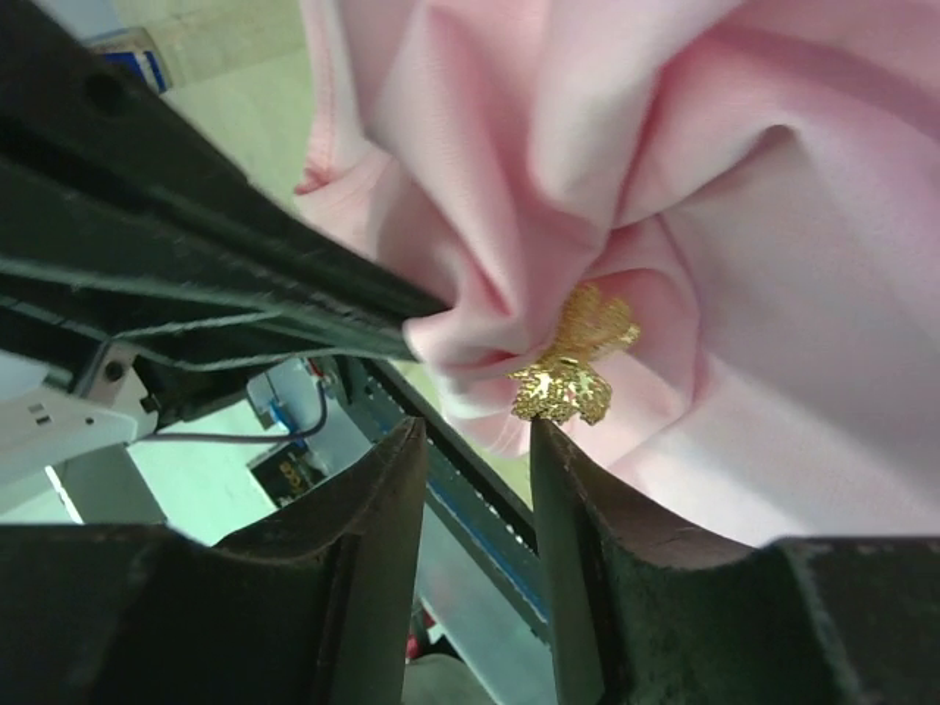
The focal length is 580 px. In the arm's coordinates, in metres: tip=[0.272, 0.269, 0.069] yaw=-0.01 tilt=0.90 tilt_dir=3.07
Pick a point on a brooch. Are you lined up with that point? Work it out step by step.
Brooch: pixel (573, 367)
Spot straight below the gripper: (505, 411)
Error right in the image ≈ 0.008 m
Error up in the image ≈ 0.012 m
Image right, in the arm's axes = (cos(yaw), sin(yaw)) = (cos(-0.01), sin(-0.01)) = (1.000, -0.010)
Image up, in the arm's axes = (-sin(yaw), cos(yaw)) = (0.010, 1.000)
Move = error right × image right + error up × image up = 0.008 × (1.000, -0.010) + 0.012 × (0.010, 1.000) = (0.008, 0.012) m
Goal = tip + move = (0.272, 0.269) + (0.008, 0.012) = (0.280, 0.281) m
Length of the move = √(0.008² + 0.012²) = 0.014 m
Lined up (within 0.02 m)? 0.014 < 0.02, so yes
